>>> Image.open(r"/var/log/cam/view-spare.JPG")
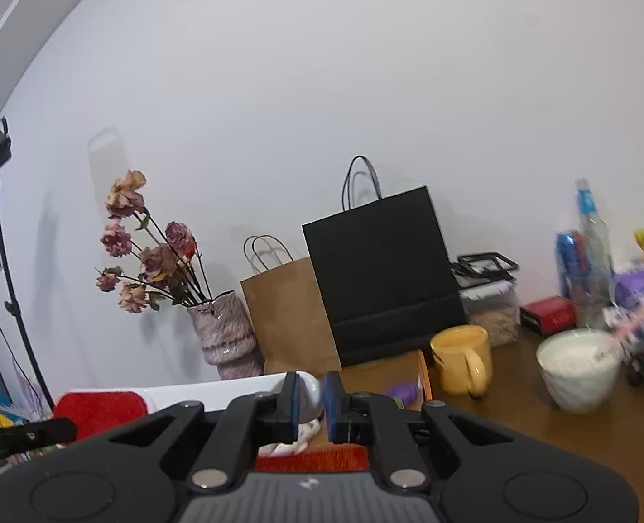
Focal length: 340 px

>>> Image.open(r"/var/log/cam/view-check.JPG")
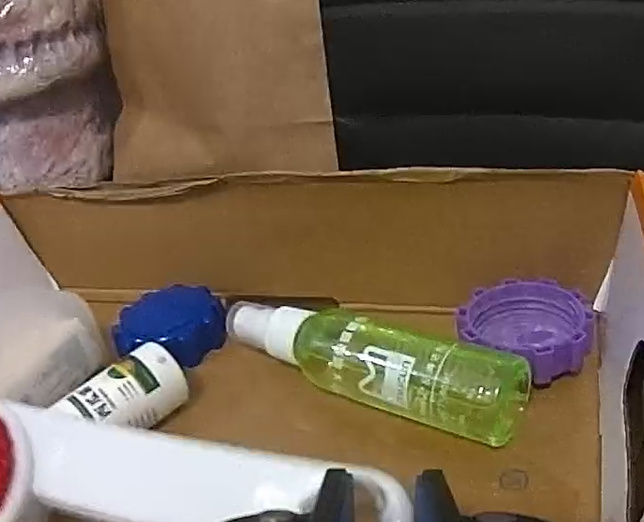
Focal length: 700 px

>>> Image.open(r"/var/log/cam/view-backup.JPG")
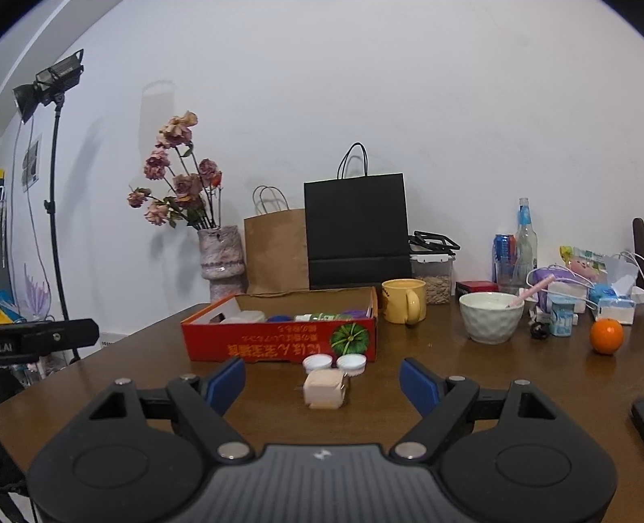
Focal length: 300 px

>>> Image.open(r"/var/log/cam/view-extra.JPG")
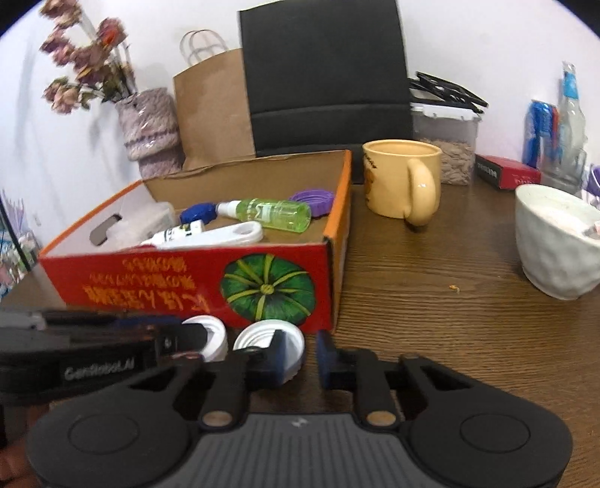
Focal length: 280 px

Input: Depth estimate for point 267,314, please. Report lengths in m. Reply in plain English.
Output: The range from the camera to point 267,314 is 0.175 metres.
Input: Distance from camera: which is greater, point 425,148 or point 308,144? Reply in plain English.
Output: Of point 425,148 and point 308,144, the one farther from the camera is point 308,144.
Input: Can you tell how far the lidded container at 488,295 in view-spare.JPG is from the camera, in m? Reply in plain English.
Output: Measured from the camera, the lidded container at 488,295 in view-spare.JPG is 0.553 metres away.
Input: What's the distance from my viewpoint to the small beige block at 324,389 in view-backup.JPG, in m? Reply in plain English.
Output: The small beige block at 324,389 in view-backup.JPG sits 0.322 metres from the camera.
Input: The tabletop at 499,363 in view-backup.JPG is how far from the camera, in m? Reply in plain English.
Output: The distance from the camera to the tabletop at 499,363 in view-backup.JPG is 0.368 metres.
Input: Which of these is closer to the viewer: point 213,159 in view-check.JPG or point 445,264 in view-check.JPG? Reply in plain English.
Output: Comparing point 213,159 in view-check.JPG with point 445,264 in view-check.JPG, the nearer to the camera is point 445,264 in view-check.JPG.
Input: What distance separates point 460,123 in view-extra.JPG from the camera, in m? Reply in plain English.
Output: Measured from the camera, point 460,123 in view-extra.JPG is 0.317 metres away.
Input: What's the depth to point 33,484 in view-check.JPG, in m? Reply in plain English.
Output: Point 33,484 in view-check.JPG sits 0.170 metres from the camera.
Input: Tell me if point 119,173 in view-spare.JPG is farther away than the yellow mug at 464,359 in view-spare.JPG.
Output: yes
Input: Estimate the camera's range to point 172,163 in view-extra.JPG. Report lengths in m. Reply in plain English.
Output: Point 172,163 in view-extra.JPG is at a depth of 0.545 metres.
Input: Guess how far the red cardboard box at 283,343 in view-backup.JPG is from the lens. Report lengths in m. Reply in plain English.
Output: The distance between the camera and the red cardboard box at 283,343 in view-backup.JPG comes out to 0.447 metres.
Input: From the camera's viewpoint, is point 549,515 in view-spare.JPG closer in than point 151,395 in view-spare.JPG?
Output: yes
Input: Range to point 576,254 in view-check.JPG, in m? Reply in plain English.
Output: Along the camera's viewing axis, point 576,254 in view-check.JPG is 0.277 metres out.
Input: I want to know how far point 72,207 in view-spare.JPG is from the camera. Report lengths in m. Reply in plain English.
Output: The estimated depth of point 72,207 in view-spare.JPG from the camera is 1.009 metres.
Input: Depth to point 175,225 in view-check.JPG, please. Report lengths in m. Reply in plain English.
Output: The depth of point 175,225 in view-check.JPG is 0.335 metres.
